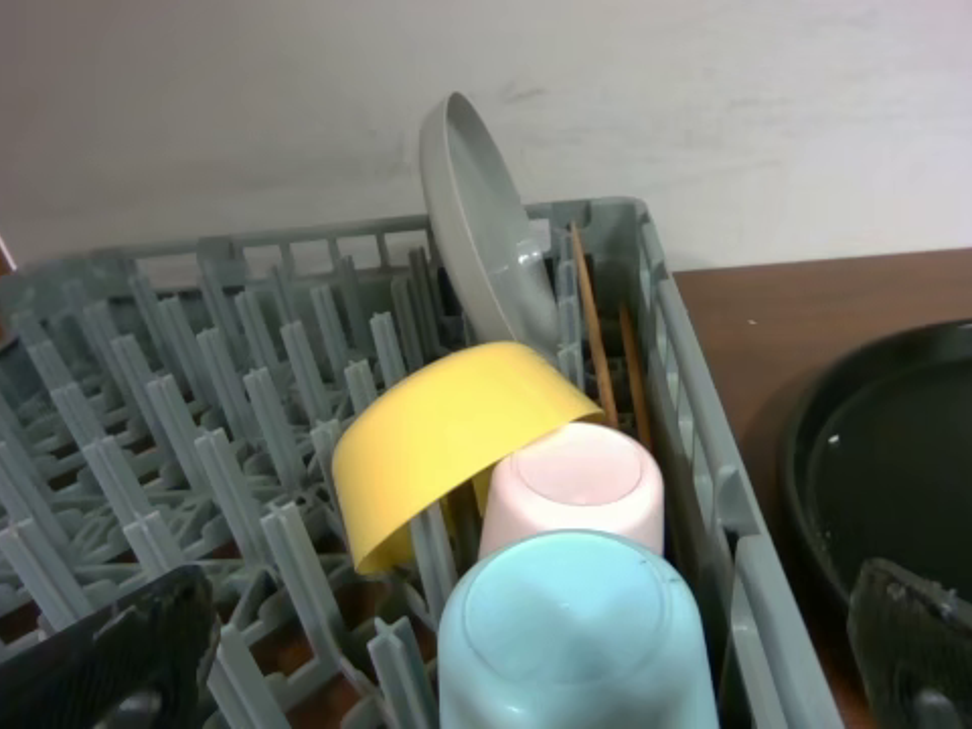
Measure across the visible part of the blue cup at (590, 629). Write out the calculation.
Real span ≈ 5.4 cm
Edge pixels: (440, 629), (701, 629)
Span in the image = 701 - 440 = 261 px
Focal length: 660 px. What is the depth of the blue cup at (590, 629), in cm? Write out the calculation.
Depth = focal length × real span / span in the image = 660 × 5.4 / 261 = 13.7 cm
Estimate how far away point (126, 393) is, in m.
0.468
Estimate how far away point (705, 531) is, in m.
0.241
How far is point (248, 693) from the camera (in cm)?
19.9
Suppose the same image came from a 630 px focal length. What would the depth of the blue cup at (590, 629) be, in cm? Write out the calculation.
Depth = focal length × real span / span in the image = 630 × 5.4 / 261 = 13.0 cm
